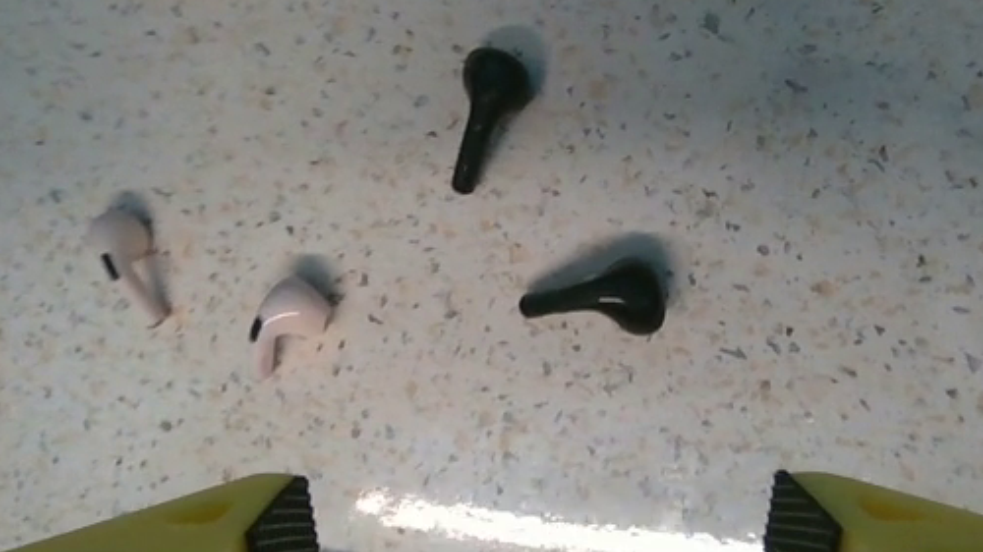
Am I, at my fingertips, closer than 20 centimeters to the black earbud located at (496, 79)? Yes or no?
Yes.
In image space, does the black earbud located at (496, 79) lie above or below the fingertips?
Above.
